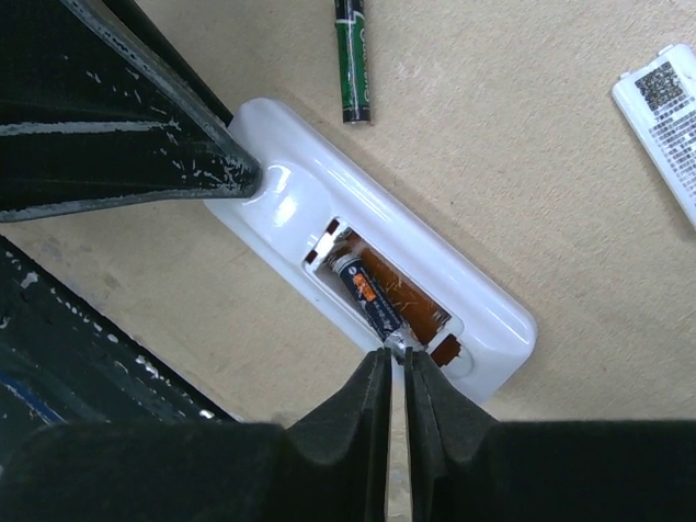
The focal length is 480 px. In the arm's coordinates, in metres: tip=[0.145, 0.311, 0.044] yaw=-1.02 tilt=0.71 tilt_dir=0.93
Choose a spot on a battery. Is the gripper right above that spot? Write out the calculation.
Battery: pixel (355, 81)
Spot straight below the gripper: (405, 346)
Gap right in the image: about -0.022 m
Gap up in the image: about 0.086 m
Image right, in the arm's axes = (cos(yaw), sin(yaw)) = (cos(-1.02), sin(-1.02)) = (0.523, -0.852)
Image up, in the arm's axes = (-sin(yaw), cos(yaw)) = (0.852, 0.523)
Move = gap right * image right + gap up * image up = -0.022 * (0.523, -0.852) + 0.086 * (0.852, 0.523) = (0.062, 0.064) m
Target = tip + move = (0.145, 0.311) + (0.062, 0.064) = (0.207, 0.375) m
Length of the move = sqrt(0.062^2 + 0.064^2) = 0.089 m
Lined up (within 0.02 m)? 0.089 >= 0.02, so no
